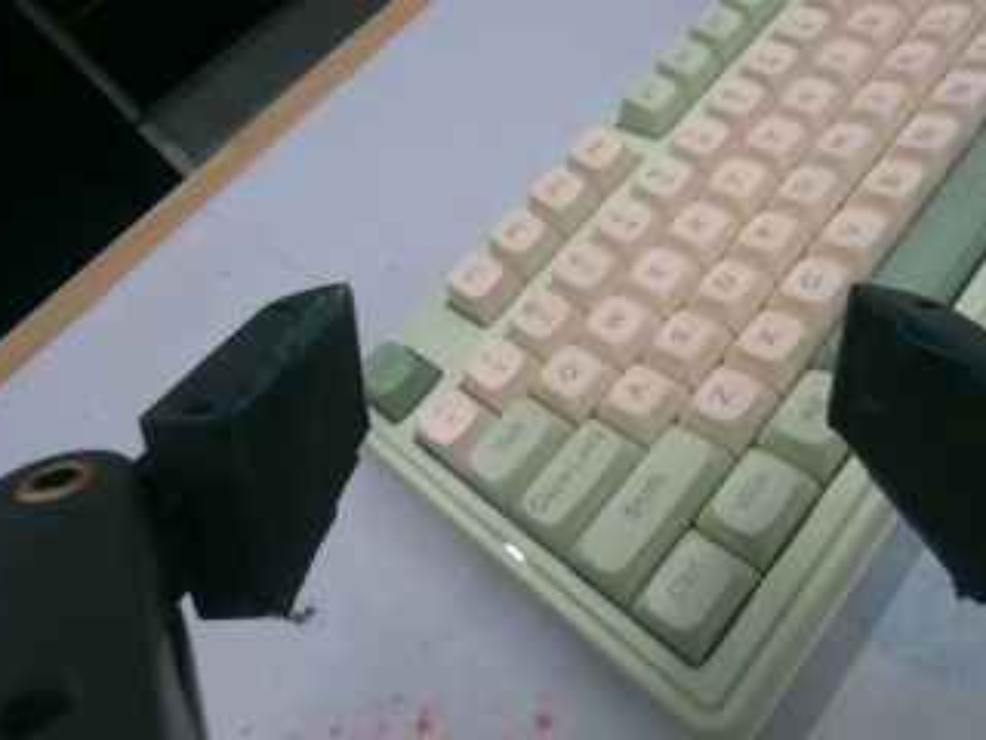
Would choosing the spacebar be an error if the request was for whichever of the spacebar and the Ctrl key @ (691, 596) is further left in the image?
yes
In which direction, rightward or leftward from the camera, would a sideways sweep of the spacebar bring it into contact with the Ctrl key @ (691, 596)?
leftward
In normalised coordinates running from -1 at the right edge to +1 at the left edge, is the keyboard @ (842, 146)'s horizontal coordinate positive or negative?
negative
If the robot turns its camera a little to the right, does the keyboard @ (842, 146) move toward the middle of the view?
yes
